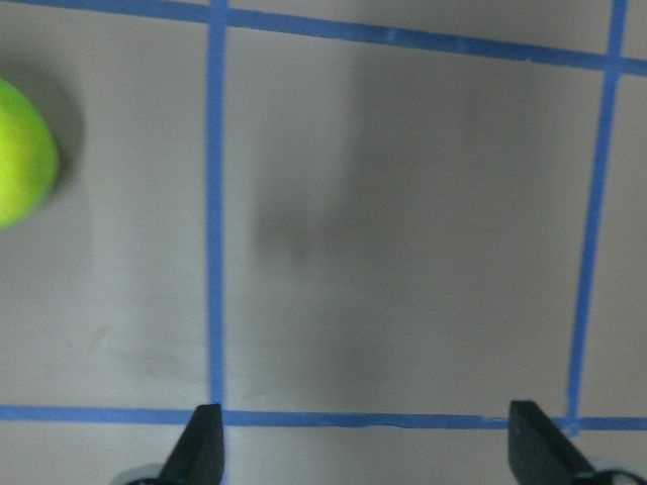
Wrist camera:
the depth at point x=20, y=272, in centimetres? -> 27.2 centimetres
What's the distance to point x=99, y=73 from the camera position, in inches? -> 10.2 inches
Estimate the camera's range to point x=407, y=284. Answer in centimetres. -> 29.5 centimetres
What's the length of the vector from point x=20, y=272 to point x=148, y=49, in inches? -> 5.8 inches
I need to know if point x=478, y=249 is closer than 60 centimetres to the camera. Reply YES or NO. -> YES
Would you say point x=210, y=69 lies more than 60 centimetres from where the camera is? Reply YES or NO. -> NO
